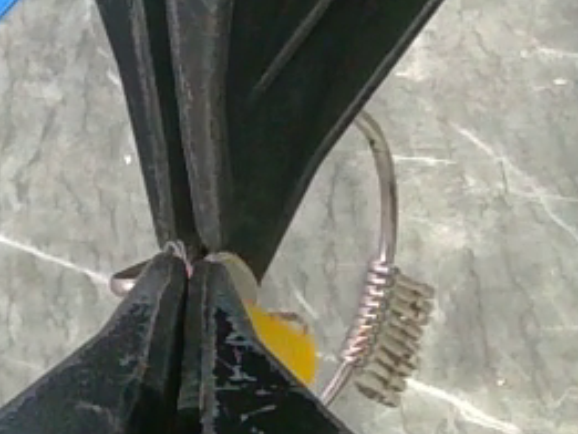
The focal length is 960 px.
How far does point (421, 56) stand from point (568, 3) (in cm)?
5.5

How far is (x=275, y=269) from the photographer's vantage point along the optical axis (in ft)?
1.132

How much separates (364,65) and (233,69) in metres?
0.032

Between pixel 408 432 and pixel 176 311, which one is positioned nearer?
pixel 176 311

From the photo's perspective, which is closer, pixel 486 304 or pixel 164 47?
pixel 164 47

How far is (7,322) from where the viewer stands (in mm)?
379

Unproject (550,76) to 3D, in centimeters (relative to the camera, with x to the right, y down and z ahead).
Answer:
(9.0, -4.9, 33.5)

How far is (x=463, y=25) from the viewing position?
0.355 meters

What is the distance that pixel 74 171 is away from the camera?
396mm

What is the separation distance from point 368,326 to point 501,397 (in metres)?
0.047

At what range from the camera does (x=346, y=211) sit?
0.343 meters

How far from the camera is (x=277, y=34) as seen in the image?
0.171m

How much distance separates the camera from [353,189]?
346 mm

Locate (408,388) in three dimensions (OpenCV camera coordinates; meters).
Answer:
(0.038, 0.055, 0.312)

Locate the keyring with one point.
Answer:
(390, 220)

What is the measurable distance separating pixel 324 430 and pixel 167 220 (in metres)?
0.104

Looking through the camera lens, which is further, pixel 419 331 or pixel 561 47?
pixel 561 47

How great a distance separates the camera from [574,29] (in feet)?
1.112
